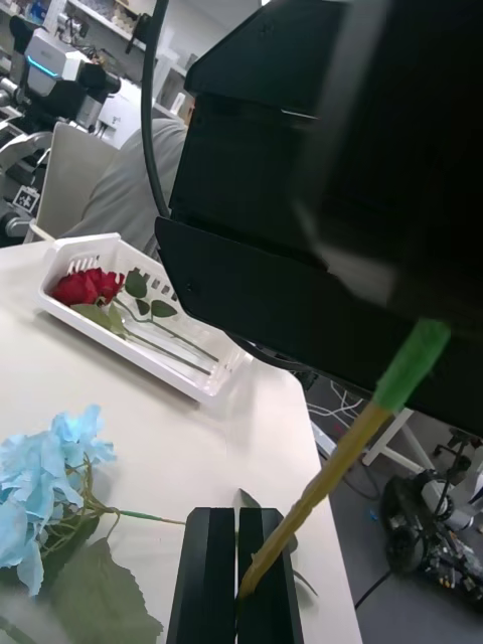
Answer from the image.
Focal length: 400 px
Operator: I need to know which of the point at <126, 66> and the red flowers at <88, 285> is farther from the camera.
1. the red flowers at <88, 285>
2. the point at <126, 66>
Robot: 2
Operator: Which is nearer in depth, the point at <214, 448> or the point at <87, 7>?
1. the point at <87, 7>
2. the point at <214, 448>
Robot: 2
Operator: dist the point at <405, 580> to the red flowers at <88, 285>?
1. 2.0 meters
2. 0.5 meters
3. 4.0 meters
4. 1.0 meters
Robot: 1
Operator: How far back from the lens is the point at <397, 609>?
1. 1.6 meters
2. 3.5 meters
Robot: 1
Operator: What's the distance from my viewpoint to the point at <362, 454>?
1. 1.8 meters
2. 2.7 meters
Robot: 2
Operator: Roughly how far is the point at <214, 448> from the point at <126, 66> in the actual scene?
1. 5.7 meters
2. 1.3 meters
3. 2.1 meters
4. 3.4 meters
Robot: 1
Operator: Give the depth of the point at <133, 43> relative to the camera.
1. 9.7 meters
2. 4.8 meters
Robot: 2
